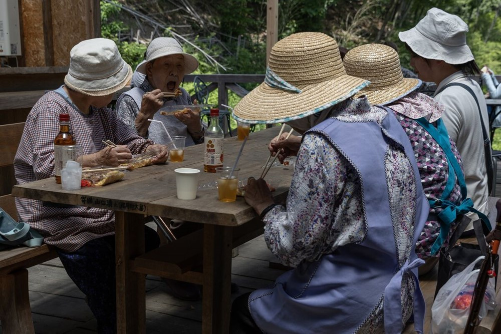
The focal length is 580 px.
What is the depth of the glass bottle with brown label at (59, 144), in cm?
232.8
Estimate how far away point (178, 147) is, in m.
2.908
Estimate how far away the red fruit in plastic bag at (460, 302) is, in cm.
196.9
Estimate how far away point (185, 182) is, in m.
2.143
